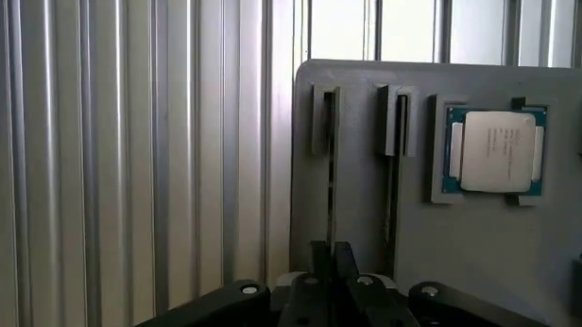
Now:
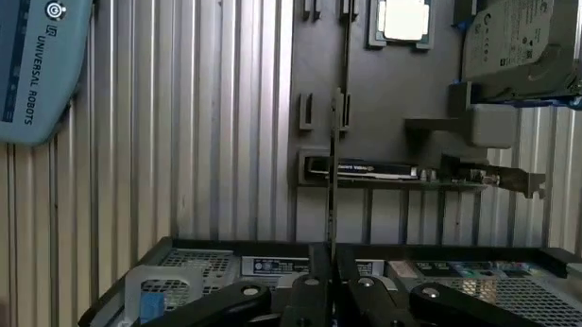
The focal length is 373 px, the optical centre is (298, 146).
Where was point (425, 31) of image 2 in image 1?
[536, 174]
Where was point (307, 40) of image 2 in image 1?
[317, 187]
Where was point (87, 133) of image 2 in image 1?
out of view
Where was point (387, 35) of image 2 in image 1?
[466, 185]
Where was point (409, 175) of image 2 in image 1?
out of view
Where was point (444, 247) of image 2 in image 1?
out of view
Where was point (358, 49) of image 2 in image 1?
[409, 202]
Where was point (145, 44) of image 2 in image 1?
[35, 196]
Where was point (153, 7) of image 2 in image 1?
[47, 130]
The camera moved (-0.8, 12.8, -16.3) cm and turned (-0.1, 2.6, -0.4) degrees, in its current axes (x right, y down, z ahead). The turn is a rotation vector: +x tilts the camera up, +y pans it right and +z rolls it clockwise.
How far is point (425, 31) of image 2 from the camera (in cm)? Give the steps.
In image 1: (536, 174)
Lens distortion: small
With the camera's turn undone = (536, 174) rotated by (0.1, -2.6, 0.4) degrees = (513, 174)
Parallax in y = 174 - 31 = 143 px
Pixels from centre = 174 - 146 = 28 px
Depth = (focal length * move down - pixels from centre * move ahead) / parallax = (373 * 12.8 - 28 * (-16.3)) / 143 = (4774.4 - (-456.4)) / 143 = 5230.8 / 143 = 36.6 cm
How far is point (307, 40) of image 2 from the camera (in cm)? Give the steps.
In image 1: (317, 187)
Lens distortion: small
With the camera's turn undone = (317, 187) rotated by (0.1, -2.6, 0.4) degrees = (300, 186)
Parallax in y = 186 - 40 = 146 px
Pixels from centre = 186 - 146 = 40 px
Depth = (focal length * move down - pixels from centre * move ahead) / parallax = (373 * 12.8 - 40 * (-16.3)) / 146 = (4774.4 - (-652)) / 146 = 5426.4 / 146 = 37.2 cm
